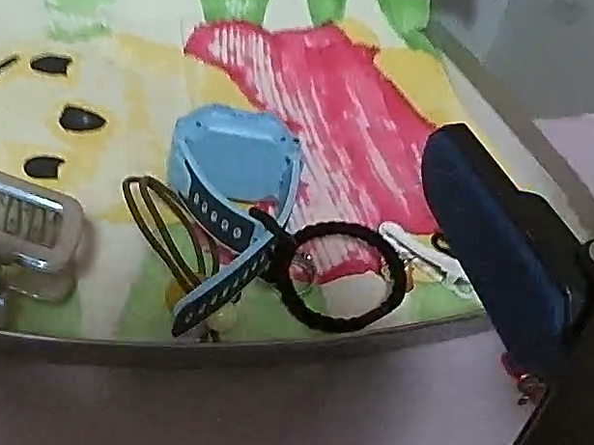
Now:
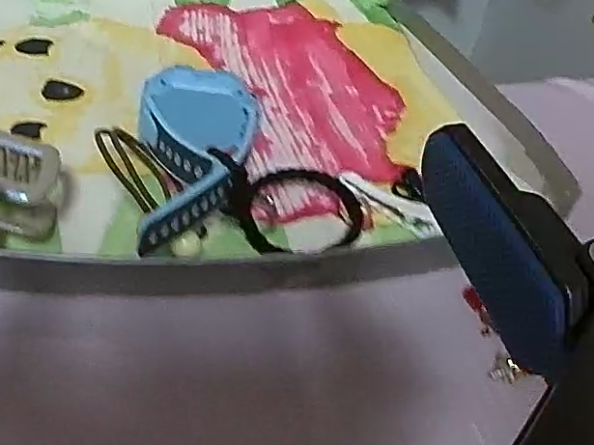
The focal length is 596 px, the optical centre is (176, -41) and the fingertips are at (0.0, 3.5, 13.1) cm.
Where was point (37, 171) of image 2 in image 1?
[55, 228]
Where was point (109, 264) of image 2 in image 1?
[134, 345]
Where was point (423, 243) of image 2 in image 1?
[473, 316]
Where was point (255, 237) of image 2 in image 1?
[293, 301]
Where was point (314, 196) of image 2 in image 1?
[353, 251]
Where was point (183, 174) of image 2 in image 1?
[220, 233]
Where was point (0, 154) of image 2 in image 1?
[14, 205]
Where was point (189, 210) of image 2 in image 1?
[230, 283]
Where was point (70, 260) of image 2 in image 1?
[91, 340]
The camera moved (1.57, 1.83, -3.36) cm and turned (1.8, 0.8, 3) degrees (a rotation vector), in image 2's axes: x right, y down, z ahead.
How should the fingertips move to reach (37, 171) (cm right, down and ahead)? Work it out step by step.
Same point in image 1: (55, 228)
Lens distortion: too large to triangulate
Estimated depth ≈ 21.6 cm
Right of the camera ≈ -5.4 cm
Down from the camera ≈ 8.2 cm
From the fingertips = (right, down, depth) - fingertips = (-5.4, 8.2, 21.6) - (0.0, 3.5, 13.1) = (-5.4, 4.7, 8.5) cm
Between the fingers? no
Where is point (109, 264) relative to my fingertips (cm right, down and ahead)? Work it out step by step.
Same point in image 1: (134, 345)
Lens distortion: too large to triangulate
Estimated depth ≈ 17.8 cm
Right of the camera ≈ -2.2 cm
Down from the camera ≈ 10.1 cm
From the fingertips = (right, down, depth) - fingertips = (-2.2, 10.1, 17.8) - (0.0, 3.5, 13.1) = (-2.2, 6.6, 4.7) cm
Between the fingers? no
